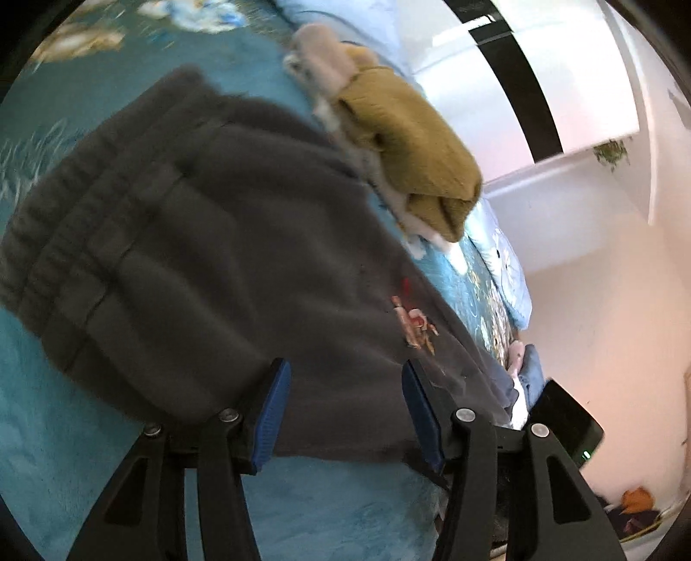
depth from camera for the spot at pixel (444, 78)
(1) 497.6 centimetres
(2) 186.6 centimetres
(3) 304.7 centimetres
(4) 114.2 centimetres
4
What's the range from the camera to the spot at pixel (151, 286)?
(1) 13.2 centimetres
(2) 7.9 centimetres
2
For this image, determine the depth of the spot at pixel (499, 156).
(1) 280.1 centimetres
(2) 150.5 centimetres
2
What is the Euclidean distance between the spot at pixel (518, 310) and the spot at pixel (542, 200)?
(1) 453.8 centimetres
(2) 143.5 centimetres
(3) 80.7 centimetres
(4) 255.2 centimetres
4
